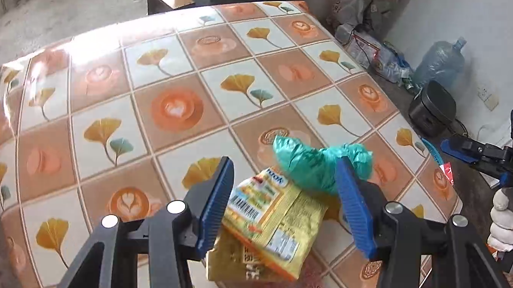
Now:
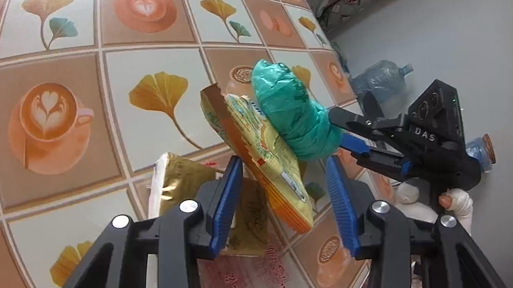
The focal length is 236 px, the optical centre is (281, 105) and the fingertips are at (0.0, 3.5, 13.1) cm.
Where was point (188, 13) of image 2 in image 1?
[212, 99]
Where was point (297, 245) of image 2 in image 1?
[338, 267]
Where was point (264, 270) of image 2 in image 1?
out of view
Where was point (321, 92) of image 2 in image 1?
[354, 122]
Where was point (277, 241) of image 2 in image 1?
[316, 266]
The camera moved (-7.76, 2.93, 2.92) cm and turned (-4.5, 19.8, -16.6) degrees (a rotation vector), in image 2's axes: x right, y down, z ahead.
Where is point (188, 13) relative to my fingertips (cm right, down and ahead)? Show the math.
In image 1: (212, 99)
Lens distortion: too large to triangulate
Depth by eye ≈ 22.1 cm
Right of the camera ≈ -9.7 cm
Down from the camera ≈ -9.8 cm
Offset = (right, down, depth) − fingertips = (-9.7, -9.8, 22.1) − (0.0, 3.5, 13.1) = (-9.7, -13.3, 9.0) cm
Between the fingers? no
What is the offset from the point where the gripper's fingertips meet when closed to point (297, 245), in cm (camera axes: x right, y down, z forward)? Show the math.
In image 1: (338, 267)
Lens distortion: noticeable, but triangulation still works here
With the camera's turn undone = (338, 267) rotated by (4.5, -19.8, 16.6) degrees = (212, 240)
Parallax in x = 212 − 297 = -85 px
Pixels from centre = 212 − 281 = -69 px
Depth = (focal length × move right − pixels from centre × move ahead) / parallax = (236 × (-7.76) − (-69) × 2.92) / (-85) = (-1831.36 − (-201.48)) / (-85) = -1629.88 / (-85) = 19.2 cm
Right of the camera ≈ 1.5 cm
Down from the camera ≈ 13.0 cm
Offset = (right, down, depth) − fingertips = (1.5, 13.0, 19.2) − (0.0, 3.5, 13.1) = (1.5, 9.5, 6.1) cm
Between the fingers? no
